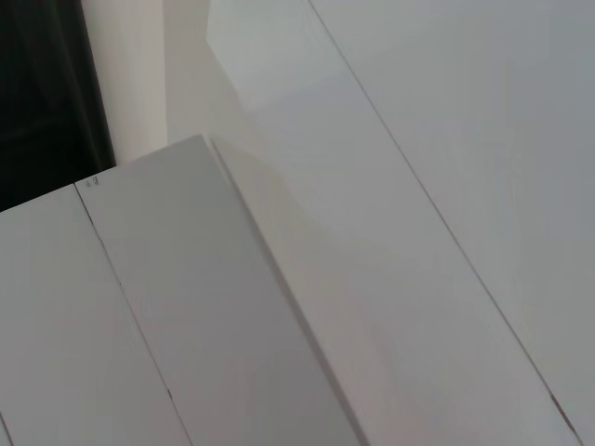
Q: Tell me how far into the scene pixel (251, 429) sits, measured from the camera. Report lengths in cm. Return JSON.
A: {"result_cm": 126.5}
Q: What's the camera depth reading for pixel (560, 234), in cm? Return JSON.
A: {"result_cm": 50.2}
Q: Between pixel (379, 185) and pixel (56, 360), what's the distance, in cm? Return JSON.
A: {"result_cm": 92.5}
